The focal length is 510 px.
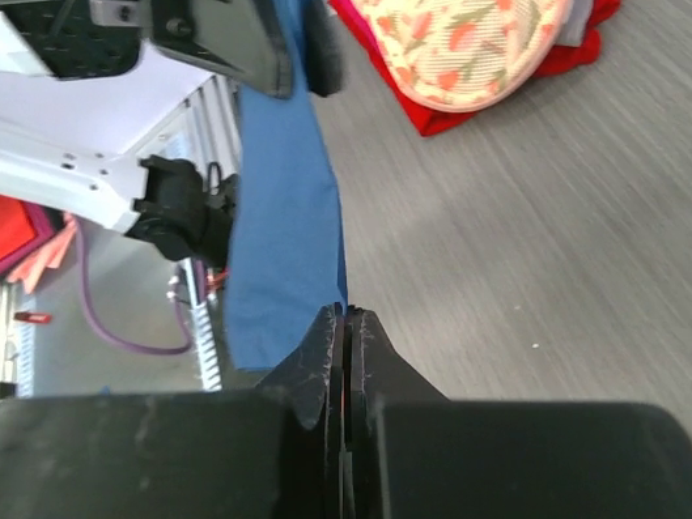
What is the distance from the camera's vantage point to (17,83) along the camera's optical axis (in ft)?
2.23

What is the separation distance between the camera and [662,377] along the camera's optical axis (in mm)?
339

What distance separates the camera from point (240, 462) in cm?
3.3

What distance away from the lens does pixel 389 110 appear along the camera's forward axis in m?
0.56

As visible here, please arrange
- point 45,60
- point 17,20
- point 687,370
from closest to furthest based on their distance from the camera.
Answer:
point 17,20, point 45,60, point 687,370

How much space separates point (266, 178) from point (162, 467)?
14.3cm

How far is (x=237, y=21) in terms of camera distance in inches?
6.11

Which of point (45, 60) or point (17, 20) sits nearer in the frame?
point (17, 20)

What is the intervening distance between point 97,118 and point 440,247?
0.58m

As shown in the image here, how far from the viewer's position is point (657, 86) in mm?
405

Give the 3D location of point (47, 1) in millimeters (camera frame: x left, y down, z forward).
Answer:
(155, -134, 268)

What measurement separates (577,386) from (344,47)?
476 millimetres

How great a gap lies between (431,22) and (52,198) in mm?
375

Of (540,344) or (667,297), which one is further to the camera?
(540,344)

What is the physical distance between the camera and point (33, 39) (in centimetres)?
28.8

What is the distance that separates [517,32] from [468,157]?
115mm

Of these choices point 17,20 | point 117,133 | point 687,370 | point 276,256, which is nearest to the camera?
point 276,256

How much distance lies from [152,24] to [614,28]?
1.365 feet

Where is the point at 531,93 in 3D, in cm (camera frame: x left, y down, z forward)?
(-17.2, -15.3, 46.7)

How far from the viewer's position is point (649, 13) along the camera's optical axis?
1.405 ft

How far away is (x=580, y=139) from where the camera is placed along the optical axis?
426mm

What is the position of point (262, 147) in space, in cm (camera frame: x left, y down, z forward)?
(2.7, -3.7, 16.9)
